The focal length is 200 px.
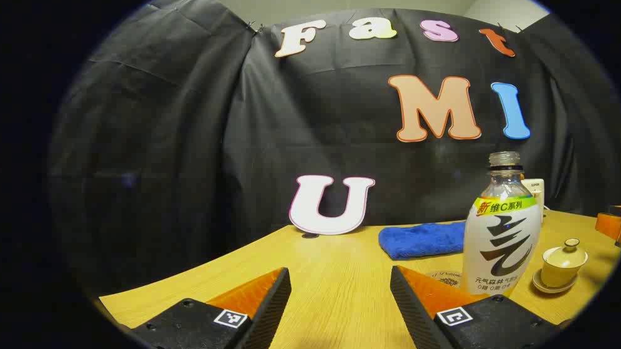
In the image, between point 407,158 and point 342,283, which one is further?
point 407,158

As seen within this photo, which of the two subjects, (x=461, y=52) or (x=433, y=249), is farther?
(x=461, y=52)

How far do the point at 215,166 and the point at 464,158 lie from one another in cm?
96.9

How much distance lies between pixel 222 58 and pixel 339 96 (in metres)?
0.587

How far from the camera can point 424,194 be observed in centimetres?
64.5

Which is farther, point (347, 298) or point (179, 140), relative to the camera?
point (179, 140)

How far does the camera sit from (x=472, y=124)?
0.576 metres

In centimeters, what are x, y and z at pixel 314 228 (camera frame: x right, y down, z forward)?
(1.1, 19.7, 61.8)

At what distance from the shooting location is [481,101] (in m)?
0.548

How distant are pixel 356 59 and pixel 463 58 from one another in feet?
1.731

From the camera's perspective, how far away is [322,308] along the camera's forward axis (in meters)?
0.203

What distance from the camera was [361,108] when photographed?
0.708 meters

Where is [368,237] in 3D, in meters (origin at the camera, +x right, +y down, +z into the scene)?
(0.162, 0.207, 0.526)

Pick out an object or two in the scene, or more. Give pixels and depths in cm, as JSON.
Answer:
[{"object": "table", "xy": [341, 302], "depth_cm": 21.5}]

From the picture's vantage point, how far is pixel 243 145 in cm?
76.1

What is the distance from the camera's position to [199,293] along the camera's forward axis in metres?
0.220

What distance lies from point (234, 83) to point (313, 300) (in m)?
0.944

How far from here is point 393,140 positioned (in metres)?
0.673
